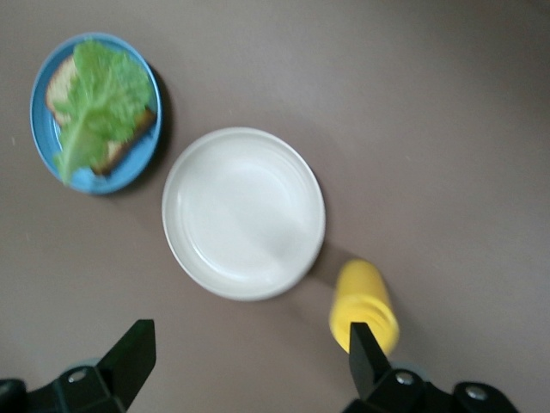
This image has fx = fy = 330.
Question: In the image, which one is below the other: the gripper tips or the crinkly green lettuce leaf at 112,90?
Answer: The gripper tips.

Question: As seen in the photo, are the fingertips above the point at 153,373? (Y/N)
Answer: Y.

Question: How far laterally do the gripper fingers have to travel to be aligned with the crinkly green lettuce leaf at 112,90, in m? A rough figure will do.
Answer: Left by 0.19 meters.

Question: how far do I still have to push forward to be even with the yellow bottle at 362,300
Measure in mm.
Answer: Approx. 84 millimeters.

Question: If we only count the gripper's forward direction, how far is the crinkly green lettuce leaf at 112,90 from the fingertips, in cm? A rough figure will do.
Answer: Approx. 26 centimeters.

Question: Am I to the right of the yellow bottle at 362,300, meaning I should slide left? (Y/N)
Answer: N.

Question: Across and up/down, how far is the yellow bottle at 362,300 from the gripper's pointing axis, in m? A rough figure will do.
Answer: Right by 0.08 meters; down by 0.02 meters.

